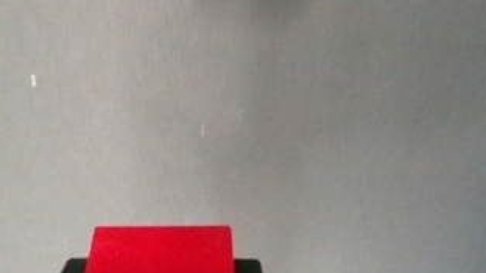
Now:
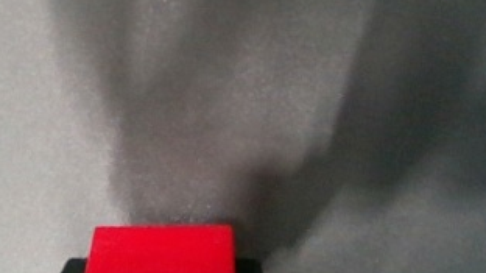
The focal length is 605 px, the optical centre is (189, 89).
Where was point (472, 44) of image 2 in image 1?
out of view
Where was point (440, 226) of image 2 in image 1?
out of view
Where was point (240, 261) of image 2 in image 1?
on the gripper
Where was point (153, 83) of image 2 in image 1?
out of view
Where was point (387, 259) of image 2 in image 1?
out of view
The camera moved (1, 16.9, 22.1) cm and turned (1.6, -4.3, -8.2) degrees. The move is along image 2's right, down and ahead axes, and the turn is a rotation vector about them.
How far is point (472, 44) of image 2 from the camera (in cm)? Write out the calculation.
Match in image 1: out of view, so can't triangulate
Depth ≈ 11.5 cm
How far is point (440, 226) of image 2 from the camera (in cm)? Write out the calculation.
Match in image 1: out of view, so can't triangulate
Depth ≈ 14.4 cm
